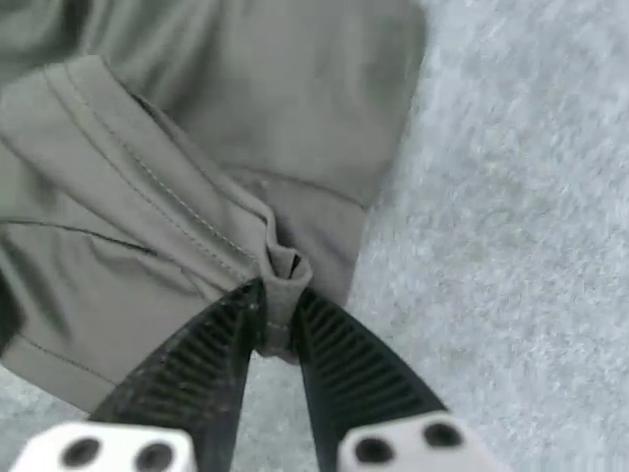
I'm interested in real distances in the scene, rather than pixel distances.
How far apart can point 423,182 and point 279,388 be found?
5.03 inches

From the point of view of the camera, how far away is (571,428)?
0.942ft

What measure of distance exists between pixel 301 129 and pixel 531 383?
0.205 m

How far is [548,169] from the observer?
233 mm

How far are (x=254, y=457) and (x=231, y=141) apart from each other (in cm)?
16.5

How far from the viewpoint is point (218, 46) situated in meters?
0.181

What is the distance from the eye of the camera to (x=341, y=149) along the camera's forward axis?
193mm

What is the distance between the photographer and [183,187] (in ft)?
0.581

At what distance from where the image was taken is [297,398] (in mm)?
235

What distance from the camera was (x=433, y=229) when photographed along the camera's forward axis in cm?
22.5

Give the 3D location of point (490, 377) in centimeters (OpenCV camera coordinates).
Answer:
(10.4, 8.4, 25.8)

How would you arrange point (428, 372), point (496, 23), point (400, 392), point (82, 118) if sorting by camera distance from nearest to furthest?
point (400, 392), point (82, 118), point (496, 23), point (428, 372)

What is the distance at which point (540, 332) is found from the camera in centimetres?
25.9

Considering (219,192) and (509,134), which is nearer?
(219,192)

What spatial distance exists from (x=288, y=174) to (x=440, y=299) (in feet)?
0.356

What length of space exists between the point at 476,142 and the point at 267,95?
0.105 meters

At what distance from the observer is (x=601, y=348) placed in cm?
28.2

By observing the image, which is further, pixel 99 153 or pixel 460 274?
pixel 460 274

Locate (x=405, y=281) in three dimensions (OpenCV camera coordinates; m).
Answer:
(0.050, 0.027, 0.230)

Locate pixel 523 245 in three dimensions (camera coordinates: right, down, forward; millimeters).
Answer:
(115, 8, 240)

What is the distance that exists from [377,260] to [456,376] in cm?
8.7

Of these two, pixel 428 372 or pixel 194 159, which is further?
pixel 428 372

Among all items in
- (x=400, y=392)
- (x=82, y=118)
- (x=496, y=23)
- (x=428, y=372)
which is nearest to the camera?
(x=400, y=392)
